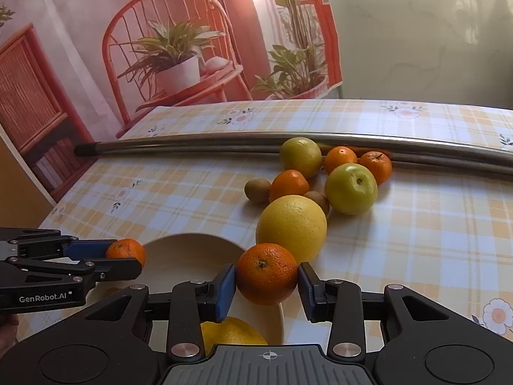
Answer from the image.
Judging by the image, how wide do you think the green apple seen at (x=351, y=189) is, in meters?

0.046 meters

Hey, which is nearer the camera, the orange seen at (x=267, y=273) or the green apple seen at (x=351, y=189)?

the orange

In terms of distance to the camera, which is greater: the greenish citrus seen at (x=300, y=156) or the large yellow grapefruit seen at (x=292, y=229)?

the greenish citrus

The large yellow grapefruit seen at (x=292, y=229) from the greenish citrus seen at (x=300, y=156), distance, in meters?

0.105 meters

